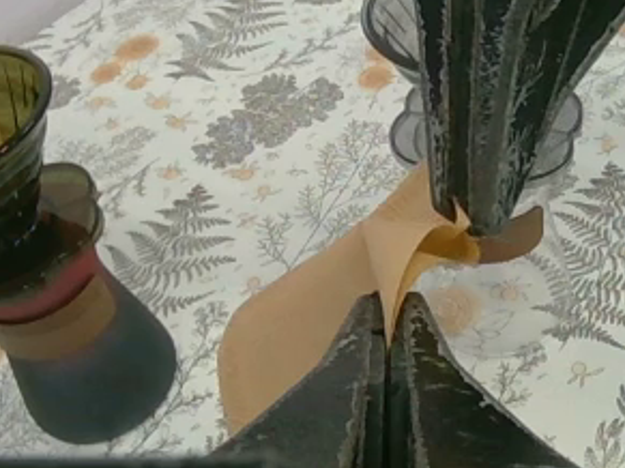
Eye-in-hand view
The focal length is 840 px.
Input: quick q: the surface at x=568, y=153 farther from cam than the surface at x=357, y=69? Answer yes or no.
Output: No.
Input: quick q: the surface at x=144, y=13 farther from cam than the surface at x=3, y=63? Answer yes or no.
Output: Yes.
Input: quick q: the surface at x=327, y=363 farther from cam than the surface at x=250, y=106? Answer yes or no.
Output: No.
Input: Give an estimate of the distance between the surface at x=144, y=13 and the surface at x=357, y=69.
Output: 9.9 in.
